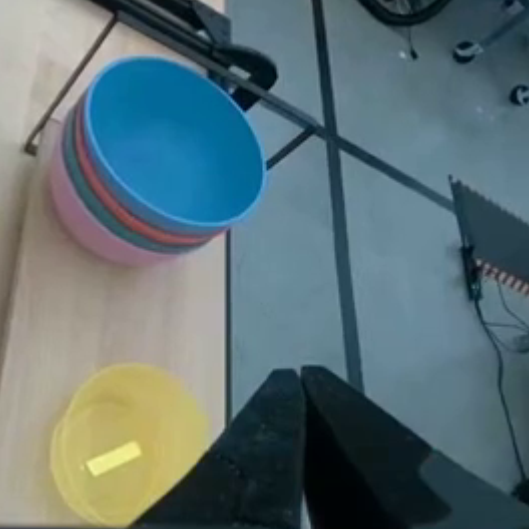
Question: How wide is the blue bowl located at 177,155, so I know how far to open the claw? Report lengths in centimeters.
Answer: approximately 14.8 centimeters

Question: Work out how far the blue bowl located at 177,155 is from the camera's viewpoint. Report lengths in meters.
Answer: approximately 0.537 meters

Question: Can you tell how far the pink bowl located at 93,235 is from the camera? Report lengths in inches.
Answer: approximately 19.1 inches

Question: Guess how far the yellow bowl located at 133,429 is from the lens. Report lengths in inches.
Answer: approximately 19.6 inches

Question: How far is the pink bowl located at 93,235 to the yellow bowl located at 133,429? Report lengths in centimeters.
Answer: approximately 15.2 centimeters

